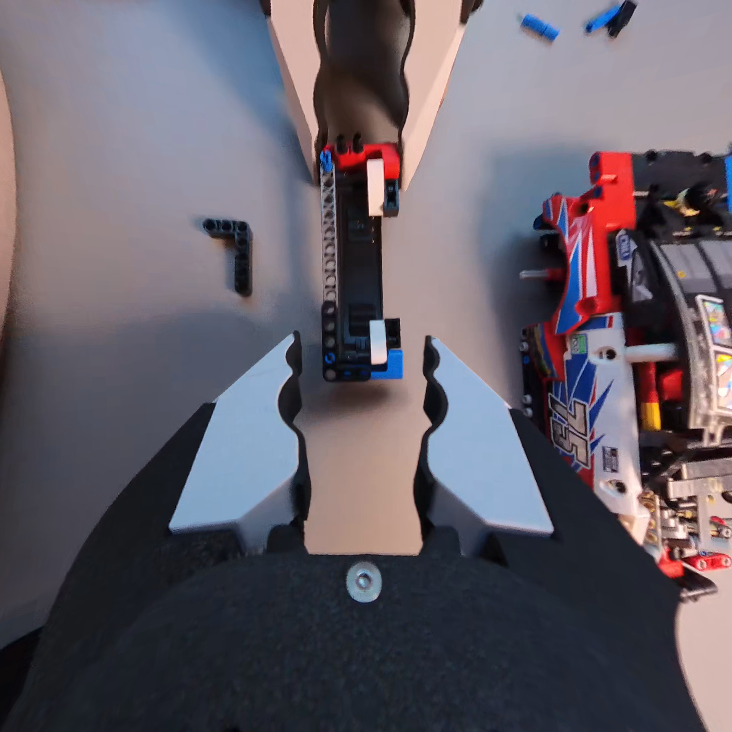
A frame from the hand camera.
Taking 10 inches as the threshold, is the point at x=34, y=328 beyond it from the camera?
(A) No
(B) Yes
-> A
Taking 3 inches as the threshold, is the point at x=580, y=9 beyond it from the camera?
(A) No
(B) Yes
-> B
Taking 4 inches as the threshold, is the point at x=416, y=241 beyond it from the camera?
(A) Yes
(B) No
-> A
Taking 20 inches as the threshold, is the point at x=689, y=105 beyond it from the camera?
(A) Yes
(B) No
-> B
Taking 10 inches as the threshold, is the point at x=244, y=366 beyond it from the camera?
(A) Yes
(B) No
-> B
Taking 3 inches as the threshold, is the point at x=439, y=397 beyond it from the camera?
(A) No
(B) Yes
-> B
